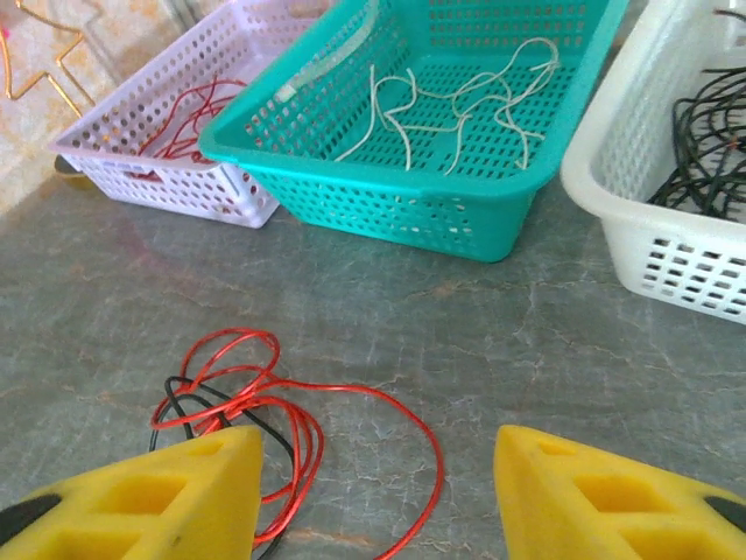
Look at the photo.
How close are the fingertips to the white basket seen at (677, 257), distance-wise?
Looks like 7.9 inches.
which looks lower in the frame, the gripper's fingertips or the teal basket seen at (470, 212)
In the frame, the gripper's fingertips appear lower than the teal basket seen at (470, 212).
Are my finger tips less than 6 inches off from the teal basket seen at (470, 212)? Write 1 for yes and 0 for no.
0
